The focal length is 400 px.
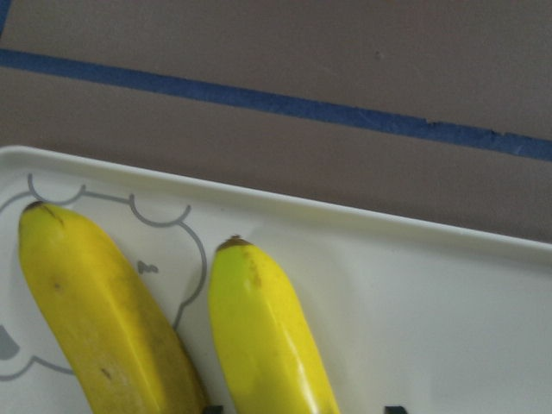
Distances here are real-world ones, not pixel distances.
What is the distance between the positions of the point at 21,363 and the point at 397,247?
0.610ft

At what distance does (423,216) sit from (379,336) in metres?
0.058

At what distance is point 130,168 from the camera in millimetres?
193

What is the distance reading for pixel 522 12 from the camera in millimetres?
194

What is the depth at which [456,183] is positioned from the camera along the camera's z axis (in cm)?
18.6

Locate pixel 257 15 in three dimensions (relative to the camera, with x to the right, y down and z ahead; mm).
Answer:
(-10, -99, 206)

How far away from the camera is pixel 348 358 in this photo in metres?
0.178

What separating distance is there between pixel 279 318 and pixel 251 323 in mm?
11

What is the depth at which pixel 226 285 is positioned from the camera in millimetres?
156

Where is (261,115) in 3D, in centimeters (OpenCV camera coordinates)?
(-0.7, -4.7, 19.9)

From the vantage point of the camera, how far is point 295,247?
0.187 metres

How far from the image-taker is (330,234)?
0.186 meters

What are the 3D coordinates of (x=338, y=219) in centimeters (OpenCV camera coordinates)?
(2.8, 0.5, 18.3)

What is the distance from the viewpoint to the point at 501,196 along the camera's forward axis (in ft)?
0.603

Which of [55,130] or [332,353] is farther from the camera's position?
[55,130]

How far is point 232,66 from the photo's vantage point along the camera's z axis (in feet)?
0.668

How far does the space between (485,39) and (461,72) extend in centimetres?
2.0

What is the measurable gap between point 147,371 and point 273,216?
0.084 metres

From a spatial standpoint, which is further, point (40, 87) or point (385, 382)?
point (40, 87)
